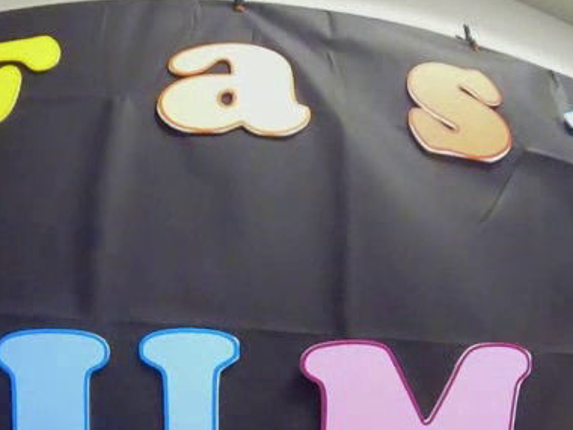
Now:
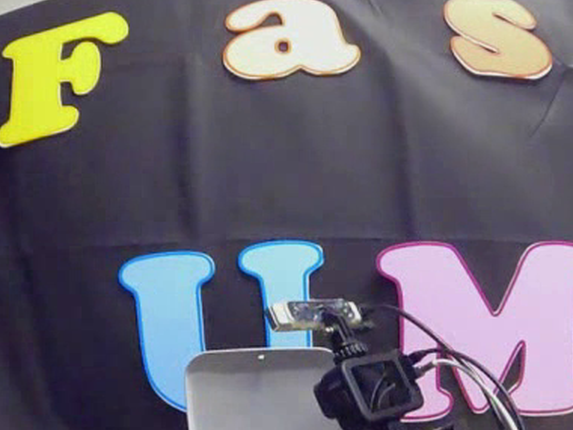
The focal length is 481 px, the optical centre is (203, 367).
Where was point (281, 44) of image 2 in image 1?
[225, 95]
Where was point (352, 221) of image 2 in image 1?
[276, 310]
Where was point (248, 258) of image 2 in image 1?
[150, 346]
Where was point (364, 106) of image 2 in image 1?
[305, 176]
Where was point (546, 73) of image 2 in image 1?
[503, 156]
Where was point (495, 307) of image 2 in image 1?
[426, 415]
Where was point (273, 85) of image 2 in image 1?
[208, 141]
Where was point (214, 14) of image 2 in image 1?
[158, 53]
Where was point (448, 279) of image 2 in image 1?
[379, 384]
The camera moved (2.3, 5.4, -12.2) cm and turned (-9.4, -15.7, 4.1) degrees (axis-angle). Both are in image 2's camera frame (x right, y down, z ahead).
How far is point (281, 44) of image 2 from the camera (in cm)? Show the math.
Same point in image 1: (225, 95)
Lens distortion: too large to triangulate
Depth: about 64.9 cm
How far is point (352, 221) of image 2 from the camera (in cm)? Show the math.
Same point in image 1: (276, 310)
Lens distortion: too large to triangulate
Depth: about 68.4 cm
